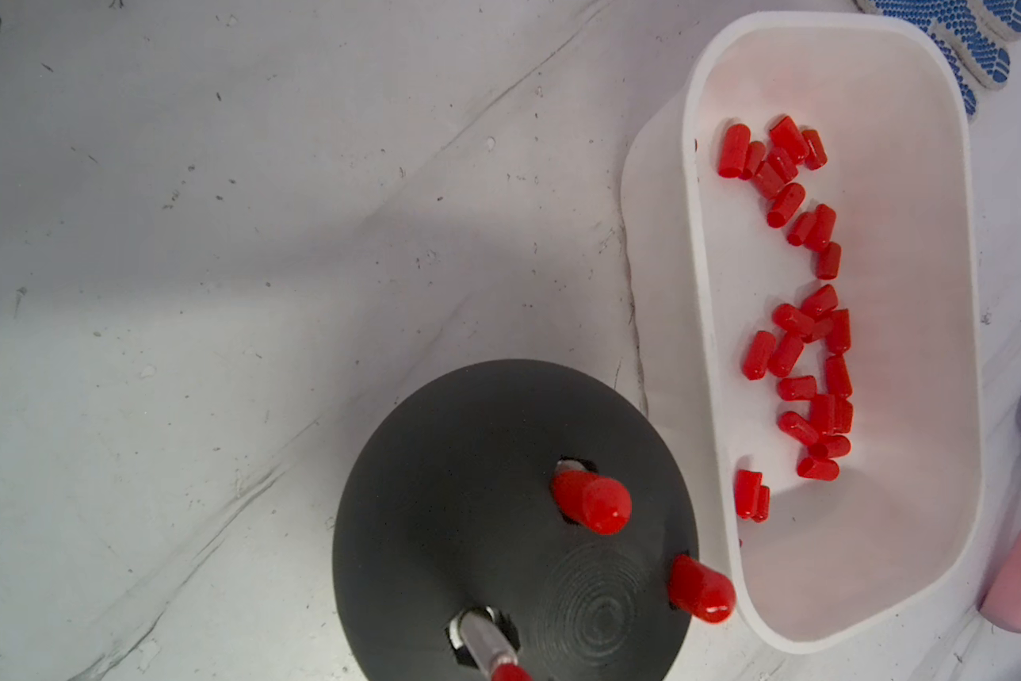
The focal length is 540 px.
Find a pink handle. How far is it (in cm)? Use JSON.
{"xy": [1013, 597], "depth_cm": 37.1}
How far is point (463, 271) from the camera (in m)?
0.233
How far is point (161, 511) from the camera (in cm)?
19.7
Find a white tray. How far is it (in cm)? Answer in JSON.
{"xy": [860, 541], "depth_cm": 28.9}
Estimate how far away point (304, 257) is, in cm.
20.9
